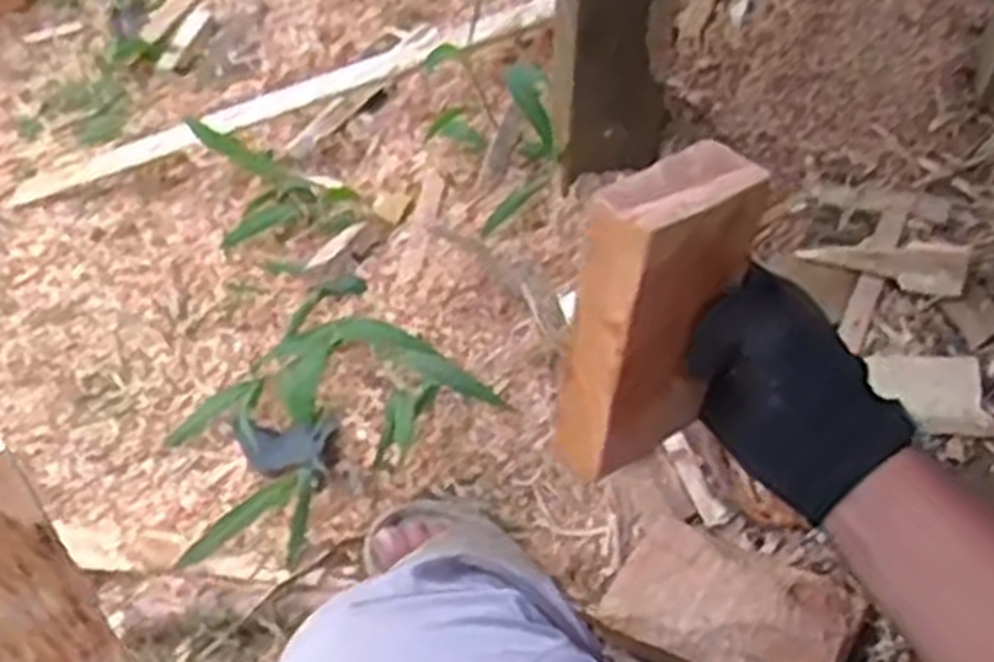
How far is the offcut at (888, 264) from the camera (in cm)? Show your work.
Endpoints: (798, 251), (967, 281)
Physical span ≈ 16.7 cm
Span in pixels = √((967 − 798)² + (281 − 251)²) = 172 px
Focal length ≈ 1130 px
Distance from the camera = focal length × physical span ÷ span in pixels = 1130 × 16.7 ÷ 172 = 109.7 cm
